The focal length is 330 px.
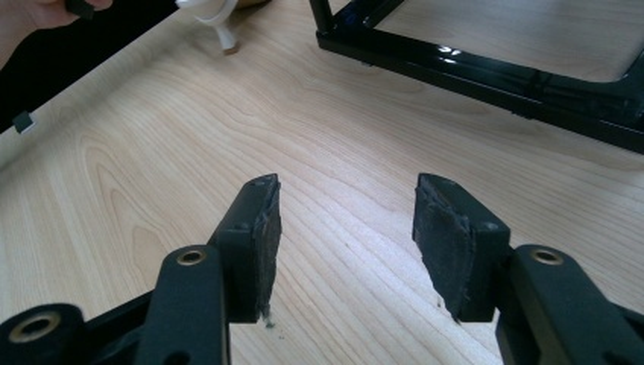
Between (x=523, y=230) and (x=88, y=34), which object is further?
(x=88, y=34)

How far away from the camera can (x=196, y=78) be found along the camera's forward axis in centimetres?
35.7

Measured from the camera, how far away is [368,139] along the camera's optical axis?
9.22 inches

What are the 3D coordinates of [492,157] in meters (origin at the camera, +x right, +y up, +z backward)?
(0.103, 0.015, -0.197)

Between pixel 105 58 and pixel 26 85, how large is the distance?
10.7 centimetres

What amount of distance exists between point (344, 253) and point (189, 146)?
7.04 inches

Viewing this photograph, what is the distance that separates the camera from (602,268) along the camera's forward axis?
14.8 centimetres

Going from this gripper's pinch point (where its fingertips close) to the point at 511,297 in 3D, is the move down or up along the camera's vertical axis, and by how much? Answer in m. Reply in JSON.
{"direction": "down", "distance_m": 0.017}

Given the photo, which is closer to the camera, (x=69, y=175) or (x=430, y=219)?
(x=430, y=219)

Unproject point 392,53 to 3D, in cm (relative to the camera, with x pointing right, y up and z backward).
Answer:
(5.7, 10.2, -26.2)

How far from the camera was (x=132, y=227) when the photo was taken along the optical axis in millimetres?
253

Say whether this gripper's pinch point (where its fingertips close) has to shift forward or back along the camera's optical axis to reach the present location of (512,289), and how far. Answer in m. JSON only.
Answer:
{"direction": "back", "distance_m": 0.044}

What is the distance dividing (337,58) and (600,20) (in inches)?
7.70

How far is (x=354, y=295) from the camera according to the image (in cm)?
17.4

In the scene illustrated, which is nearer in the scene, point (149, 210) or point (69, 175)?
point (149, 210)

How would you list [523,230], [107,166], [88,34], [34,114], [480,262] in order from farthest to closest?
[88,34]
[34,114]
[107,166]
[523,230]
[480,262]

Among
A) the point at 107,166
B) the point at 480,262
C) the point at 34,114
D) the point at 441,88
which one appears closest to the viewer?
the point at 480,262

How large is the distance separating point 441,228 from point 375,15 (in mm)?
277

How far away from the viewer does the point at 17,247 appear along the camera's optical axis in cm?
28.2

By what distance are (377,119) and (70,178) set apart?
0.297m

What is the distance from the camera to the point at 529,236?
165mm

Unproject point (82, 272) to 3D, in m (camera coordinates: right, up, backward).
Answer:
(-0.176, -0.067, -0.242)

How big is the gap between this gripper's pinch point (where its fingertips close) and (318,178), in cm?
11.5

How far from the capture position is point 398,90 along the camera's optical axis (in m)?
0.253

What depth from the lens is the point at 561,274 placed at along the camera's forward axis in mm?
62

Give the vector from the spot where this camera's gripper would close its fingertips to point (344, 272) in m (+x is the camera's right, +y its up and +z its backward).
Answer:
(0.004, -0.044, -0.071)

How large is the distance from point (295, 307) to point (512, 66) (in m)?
0.206
